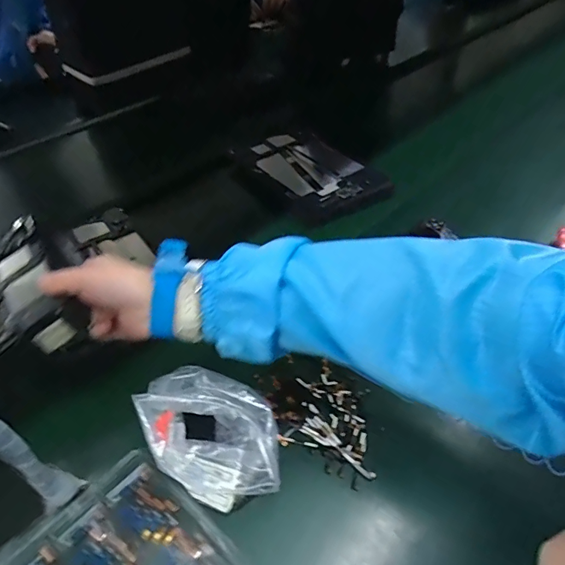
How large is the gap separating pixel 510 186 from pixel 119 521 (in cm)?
75.6

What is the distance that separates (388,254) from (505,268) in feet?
0.248

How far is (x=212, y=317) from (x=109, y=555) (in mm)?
197

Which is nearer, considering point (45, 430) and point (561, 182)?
point (45, 430)

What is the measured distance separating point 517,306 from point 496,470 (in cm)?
18.0

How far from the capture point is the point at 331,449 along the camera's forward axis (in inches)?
15.02

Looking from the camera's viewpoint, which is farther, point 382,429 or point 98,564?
point 382,429

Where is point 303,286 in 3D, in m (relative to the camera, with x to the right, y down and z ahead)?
(0.015, 0.003, 0.311)

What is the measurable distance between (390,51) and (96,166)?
769 mm

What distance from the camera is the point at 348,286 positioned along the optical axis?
0.306 m

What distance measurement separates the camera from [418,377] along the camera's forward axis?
295 millimetres

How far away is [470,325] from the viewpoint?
27.7 centimetres

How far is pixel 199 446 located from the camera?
35.5 cm

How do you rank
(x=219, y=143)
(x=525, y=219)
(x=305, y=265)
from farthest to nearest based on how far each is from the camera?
(x=219, y=143), (x=525, y=219), (x=305, y=265)

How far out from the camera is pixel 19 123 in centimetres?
103.0

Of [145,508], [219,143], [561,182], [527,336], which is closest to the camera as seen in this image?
[527,336]

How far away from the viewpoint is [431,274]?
11.34 inches

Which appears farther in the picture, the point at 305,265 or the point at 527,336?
the point at 305,265

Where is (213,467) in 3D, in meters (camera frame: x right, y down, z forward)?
(-0.055, 0.147, 0.345)

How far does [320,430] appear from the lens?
393mm

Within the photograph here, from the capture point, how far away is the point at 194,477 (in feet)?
1.132

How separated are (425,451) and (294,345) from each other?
0.164 metres

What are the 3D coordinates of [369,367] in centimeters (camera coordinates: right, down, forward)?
(6.2, 6.1, 31.0)
